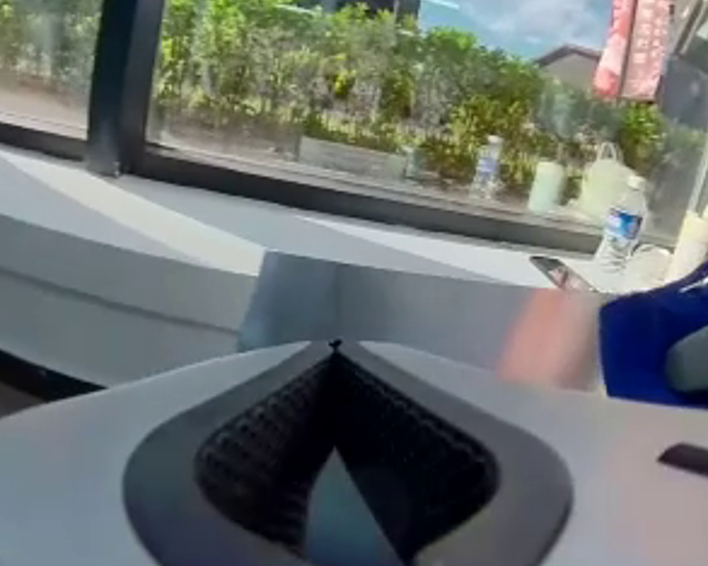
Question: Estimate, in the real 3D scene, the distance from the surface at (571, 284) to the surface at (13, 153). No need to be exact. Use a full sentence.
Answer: Measured in 3D, the distance from the surface at (571, 284) to the surface at (13, 153) is 1.16 metres.

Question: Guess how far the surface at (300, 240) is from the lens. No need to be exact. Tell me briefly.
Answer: The scene depth at the surface at (300, 240) is 0.60 metres.

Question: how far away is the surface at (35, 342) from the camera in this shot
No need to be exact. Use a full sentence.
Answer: Measured from the camera, the surface at (35, 342) is 0.52 metres away.

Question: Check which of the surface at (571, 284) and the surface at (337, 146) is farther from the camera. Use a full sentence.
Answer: Of the surface at (571, 284) and the surface at (337, 146), the one with the larger depth is the surface at (337, 146).

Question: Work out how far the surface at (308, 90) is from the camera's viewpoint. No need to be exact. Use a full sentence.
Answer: Measured from the camera, the surface at (308, 90) is 0.70 metres away.

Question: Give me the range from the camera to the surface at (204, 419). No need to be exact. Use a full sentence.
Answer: The distance between the lens and the surface at (204, 419) is 0.08 metres.

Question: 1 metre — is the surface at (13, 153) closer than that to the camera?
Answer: yes

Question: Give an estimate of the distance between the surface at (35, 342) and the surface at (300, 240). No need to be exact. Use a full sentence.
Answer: As the crow flies, the surface at (35, 342) to the surface at (300, 240) is 0.50 metres.

